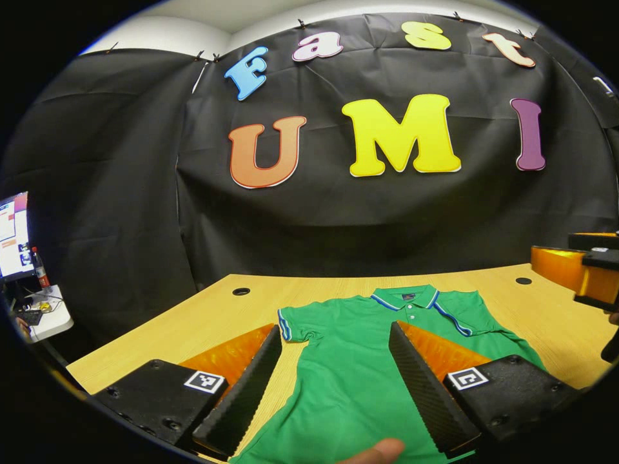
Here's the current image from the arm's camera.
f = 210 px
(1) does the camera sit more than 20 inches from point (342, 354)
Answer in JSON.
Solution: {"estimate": false}
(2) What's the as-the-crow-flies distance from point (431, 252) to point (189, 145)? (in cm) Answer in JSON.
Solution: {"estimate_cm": 101.5}
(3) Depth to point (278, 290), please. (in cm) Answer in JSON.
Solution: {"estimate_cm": 57.6}
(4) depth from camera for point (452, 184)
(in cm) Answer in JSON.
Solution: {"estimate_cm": 49.3}
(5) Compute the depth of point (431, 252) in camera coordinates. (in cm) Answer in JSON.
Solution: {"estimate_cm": 56.0}
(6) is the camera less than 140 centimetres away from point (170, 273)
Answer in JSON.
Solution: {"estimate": true}
